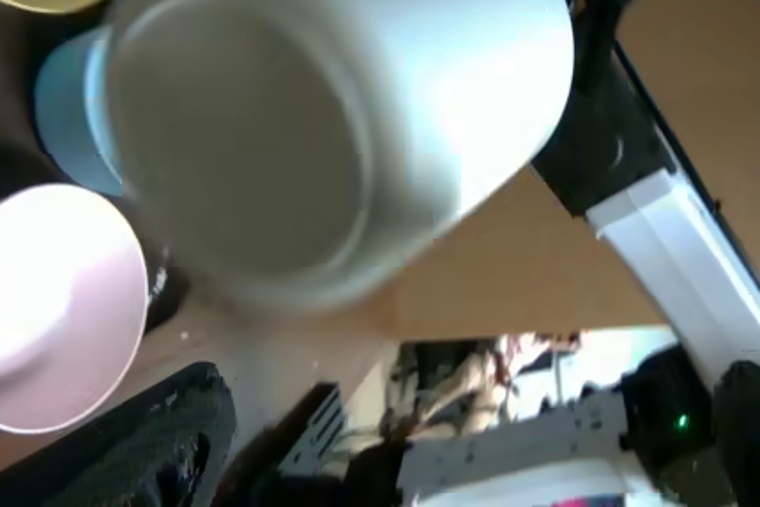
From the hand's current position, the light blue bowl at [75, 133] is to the left.
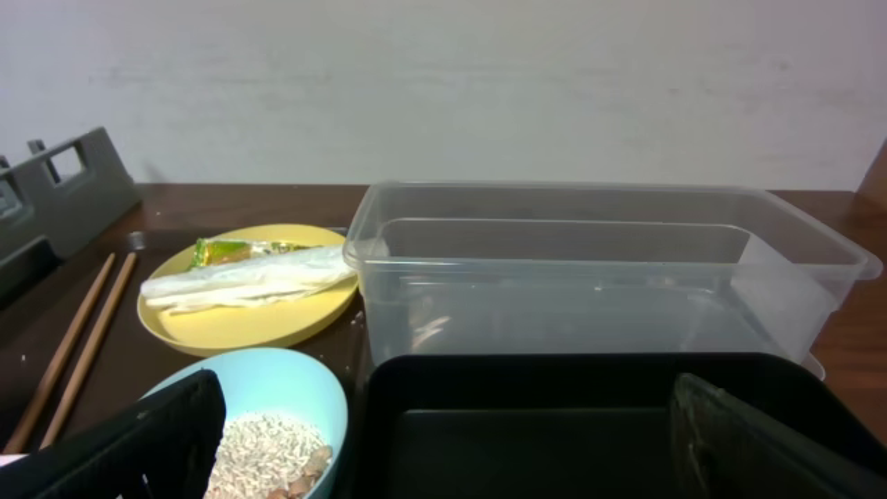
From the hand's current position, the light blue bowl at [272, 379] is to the left.
